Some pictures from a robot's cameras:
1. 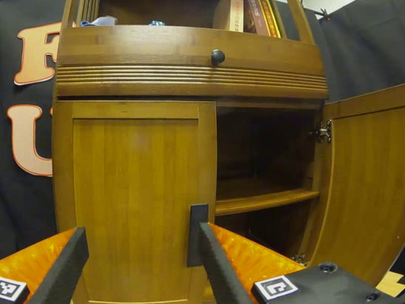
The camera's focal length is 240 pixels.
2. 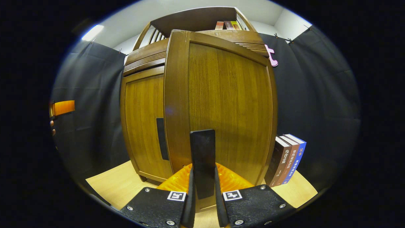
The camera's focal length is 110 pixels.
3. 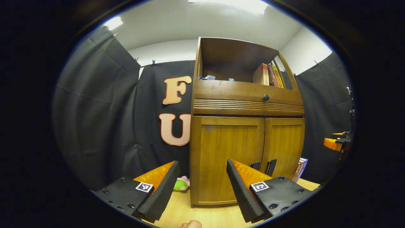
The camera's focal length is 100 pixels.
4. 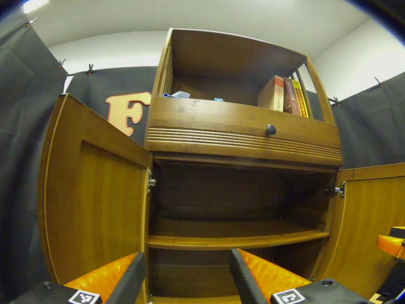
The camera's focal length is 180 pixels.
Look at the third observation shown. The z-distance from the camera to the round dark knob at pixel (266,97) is 335 mm.
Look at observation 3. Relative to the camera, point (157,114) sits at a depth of 902 mm.
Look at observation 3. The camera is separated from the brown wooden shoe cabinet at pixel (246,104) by 351 mm.
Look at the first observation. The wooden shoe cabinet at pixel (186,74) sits 386 mm from the camera.
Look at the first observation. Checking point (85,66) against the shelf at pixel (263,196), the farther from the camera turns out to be the shelf at pixel (263,196).
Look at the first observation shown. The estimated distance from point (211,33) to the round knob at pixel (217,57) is 70 mm.
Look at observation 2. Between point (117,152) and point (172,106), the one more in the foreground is point (172,106).
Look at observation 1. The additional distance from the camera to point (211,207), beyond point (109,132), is 64 mm.
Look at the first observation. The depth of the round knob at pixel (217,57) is 385 mm.
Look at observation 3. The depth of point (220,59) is 732 mm.
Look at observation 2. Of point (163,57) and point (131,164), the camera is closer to point (163,57).
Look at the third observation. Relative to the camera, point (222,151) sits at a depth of 333 mm.
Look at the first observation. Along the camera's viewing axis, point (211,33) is 401 mm out.
